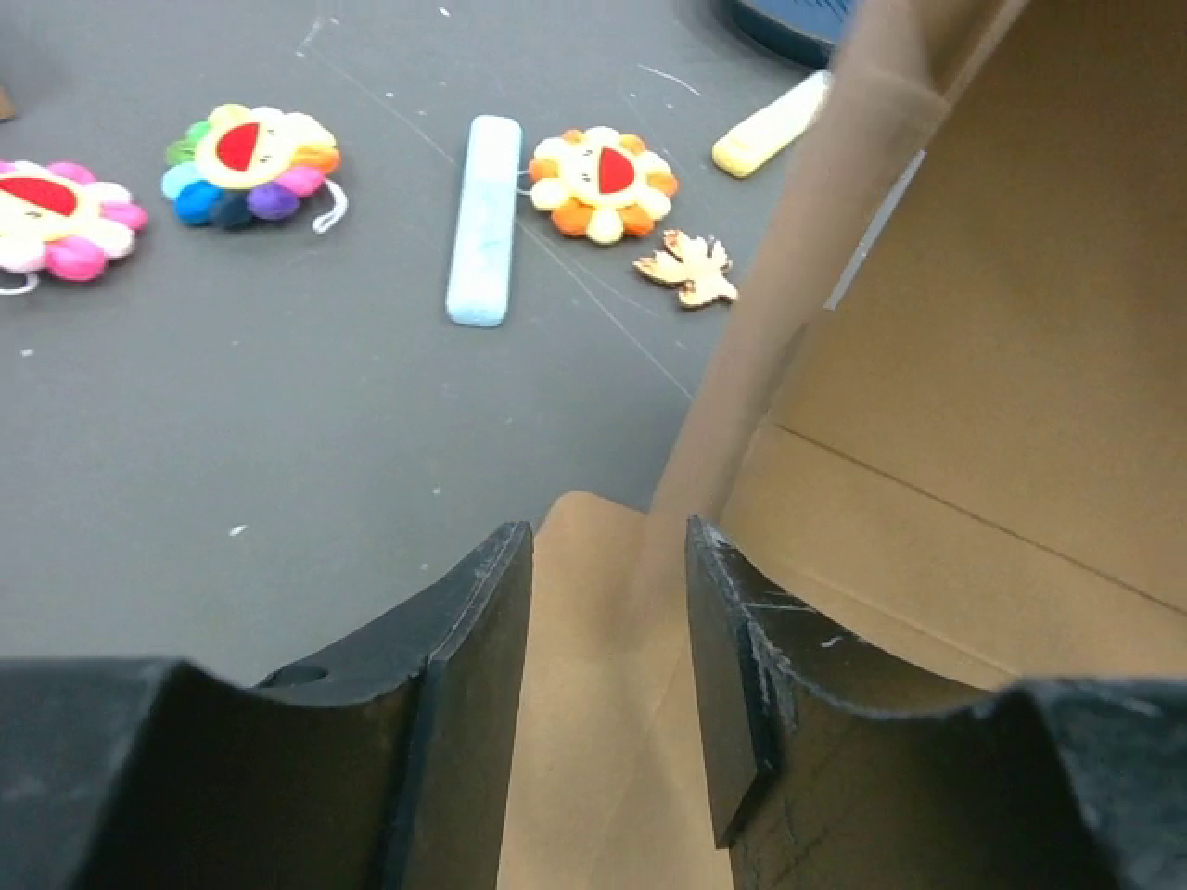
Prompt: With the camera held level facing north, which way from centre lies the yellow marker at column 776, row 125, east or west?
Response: East

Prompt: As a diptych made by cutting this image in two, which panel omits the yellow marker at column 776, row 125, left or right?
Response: Left

